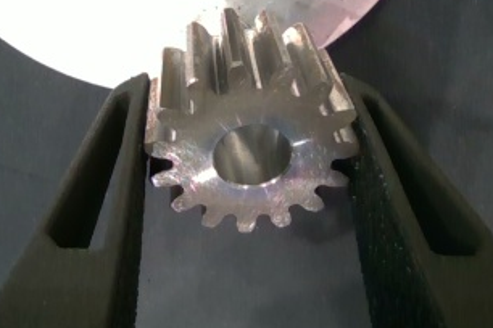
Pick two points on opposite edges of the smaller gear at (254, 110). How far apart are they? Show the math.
True span: about 4.8 cm
Edges: (242, 230), (265, 15)
Apparent span = sqrt((265 - 242)^2 + (230 - 15)^2) = 216 px
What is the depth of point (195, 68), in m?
0.10
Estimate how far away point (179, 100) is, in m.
0.10
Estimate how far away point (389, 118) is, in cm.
10.5
